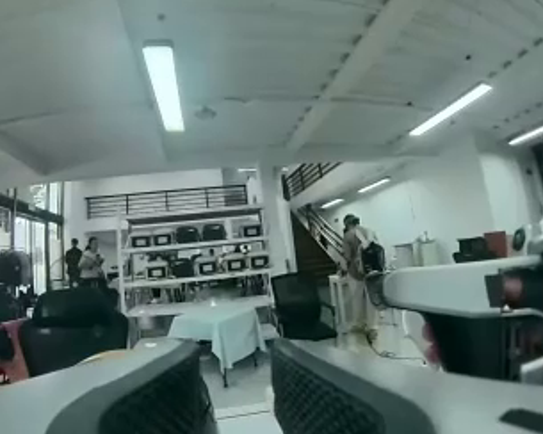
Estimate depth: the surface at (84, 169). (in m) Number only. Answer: 3.303
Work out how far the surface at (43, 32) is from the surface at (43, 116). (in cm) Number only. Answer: 119.6
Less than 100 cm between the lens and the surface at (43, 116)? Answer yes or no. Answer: No
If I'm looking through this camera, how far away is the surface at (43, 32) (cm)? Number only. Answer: 126.2
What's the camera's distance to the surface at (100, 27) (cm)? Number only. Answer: 142.1
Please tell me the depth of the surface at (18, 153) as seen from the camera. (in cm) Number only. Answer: 245.4
